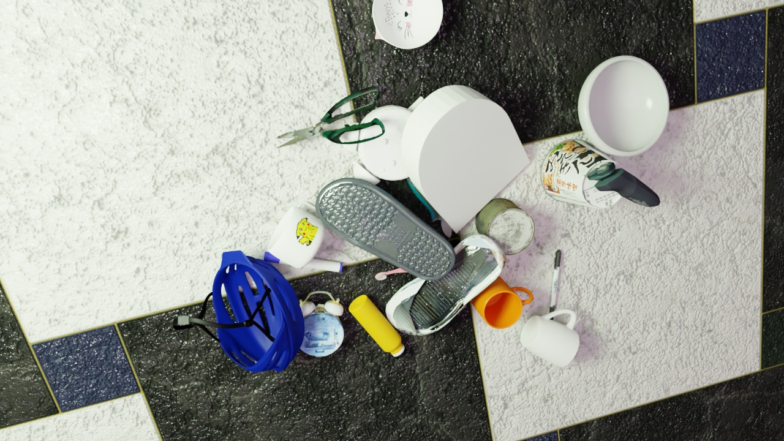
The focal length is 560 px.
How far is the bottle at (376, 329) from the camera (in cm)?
107.9
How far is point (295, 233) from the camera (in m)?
0.944
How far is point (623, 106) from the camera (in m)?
0.980
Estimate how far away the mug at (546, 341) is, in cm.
112.9
